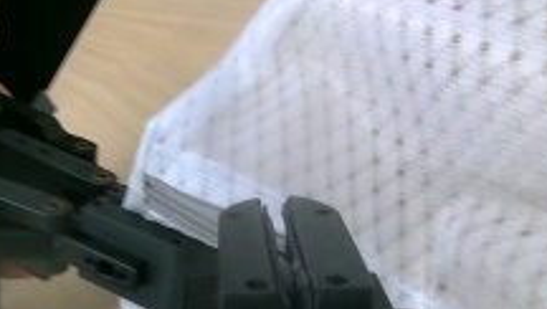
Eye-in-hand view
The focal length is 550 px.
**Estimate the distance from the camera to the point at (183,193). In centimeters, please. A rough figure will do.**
13

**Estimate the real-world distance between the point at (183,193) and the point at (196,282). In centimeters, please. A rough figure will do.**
2

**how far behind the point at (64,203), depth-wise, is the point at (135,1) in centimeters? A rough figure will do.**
24

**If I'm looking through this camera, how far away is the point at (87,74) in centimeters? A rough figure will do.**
38

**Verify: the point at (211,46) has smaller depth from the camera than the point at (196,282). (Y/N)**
N

